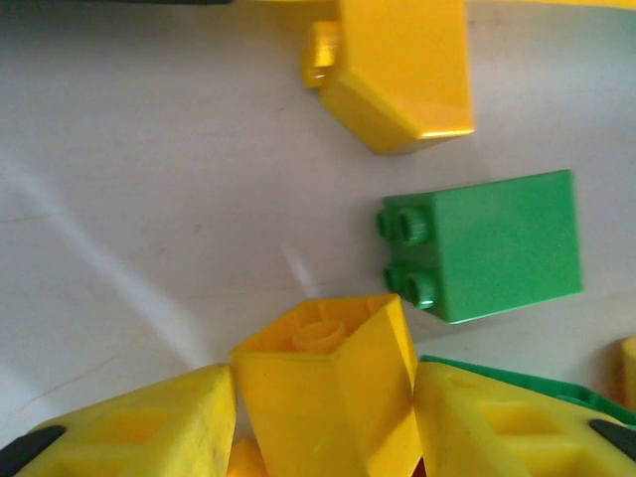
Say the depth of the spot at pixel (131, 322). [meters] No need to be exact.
I'd estimate 0.11 m.

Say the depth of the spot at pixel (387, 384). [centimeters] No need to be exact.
8 cm, roughly.

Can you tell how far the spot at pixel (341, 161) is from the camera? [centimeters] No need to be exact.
12 cm, roughly.

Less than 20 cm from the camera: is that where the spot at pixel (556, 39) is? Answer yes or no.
yes

